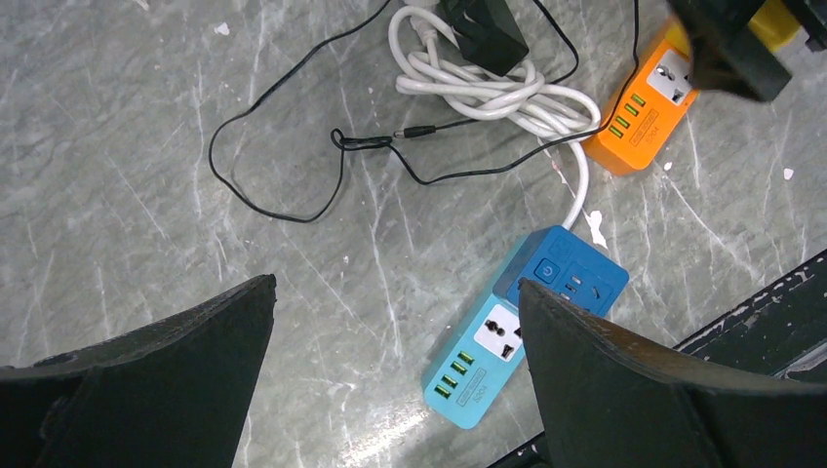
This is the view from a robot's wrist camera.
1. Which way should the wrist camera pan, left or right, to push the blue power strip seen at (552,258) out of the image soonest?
left
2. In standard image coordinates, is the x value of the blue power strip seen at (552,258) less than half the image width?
no
